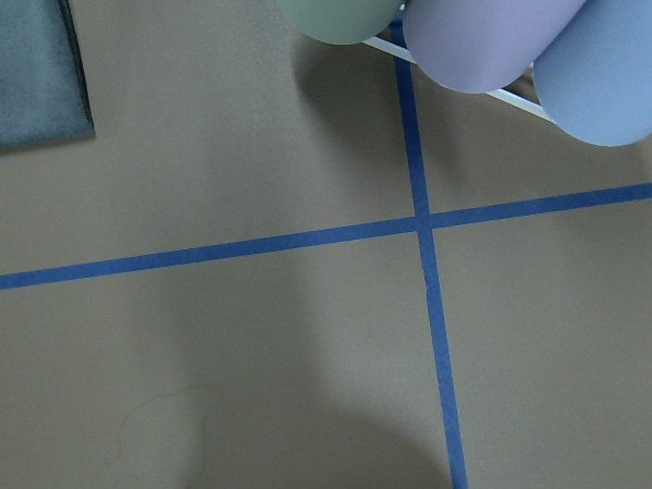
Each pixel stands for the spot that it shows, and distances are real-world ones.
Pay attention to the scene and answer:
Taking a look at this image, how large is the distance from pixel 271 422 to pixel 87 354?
5.39 inches

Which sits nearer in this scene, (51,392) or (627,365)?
(627,365)

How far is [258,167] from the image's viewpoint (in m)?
0.345

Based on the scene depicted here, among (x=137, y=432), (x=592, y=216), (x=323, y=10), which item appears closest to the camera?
(x=323, y=10)

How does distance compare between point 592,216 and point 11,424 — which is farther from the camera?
point 11,424

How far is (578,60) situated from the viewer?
23.3cm

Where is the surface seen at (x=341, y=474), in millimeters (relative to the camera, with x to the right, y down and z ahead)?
(10, 156, 344)

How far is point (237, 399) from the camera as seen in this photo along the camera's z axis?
34.8cm

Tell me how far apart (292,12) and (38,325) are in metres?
0.272

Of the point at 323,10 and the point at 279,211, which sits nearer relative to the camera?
the point at 323,10

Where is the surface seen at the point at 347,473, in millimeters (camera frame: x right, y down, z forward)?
(15, 155, 344)

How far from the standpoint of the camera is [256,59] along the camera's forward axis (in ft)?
1.127

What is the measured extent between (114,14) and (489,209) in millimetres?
290

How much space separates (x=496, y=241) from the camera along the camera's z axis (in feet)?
1.099

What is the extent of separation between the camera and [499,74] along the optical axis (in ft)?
0.849

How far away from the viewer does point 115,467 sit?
35.4cm

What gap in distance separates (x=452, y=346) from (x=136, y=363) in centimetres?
21.7

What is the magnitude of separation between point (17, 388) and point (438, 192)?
1.062 ft

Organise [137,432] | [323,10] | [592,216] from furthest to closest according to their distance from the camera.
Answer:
[137,432] > [592,216] > [323,10]

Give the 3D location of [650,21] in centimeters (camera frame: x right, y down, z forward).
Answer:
(12.7, -8.7, 19.3)

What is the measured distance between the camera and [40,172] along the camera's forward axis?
1.163 ft

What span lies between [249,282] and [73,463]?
0.179 meters

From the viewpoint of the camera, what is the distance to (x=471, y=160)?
1.099ft
